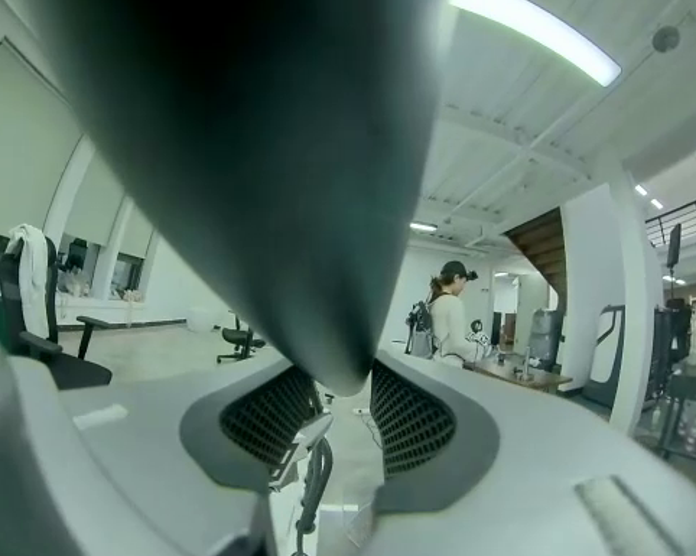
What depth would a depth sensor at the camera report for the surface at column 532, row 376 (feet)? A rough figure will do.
5 feet.
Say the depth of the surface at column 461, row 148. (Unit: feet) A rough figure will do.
6 feet.
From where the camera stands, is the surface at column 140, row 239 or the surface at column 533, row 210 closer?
The surface at column 533, row 210.
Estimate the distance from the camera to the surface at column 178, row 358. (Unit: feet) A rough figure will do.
8 feet.
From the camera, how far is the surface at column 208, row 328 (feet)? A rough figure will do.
13 feet.
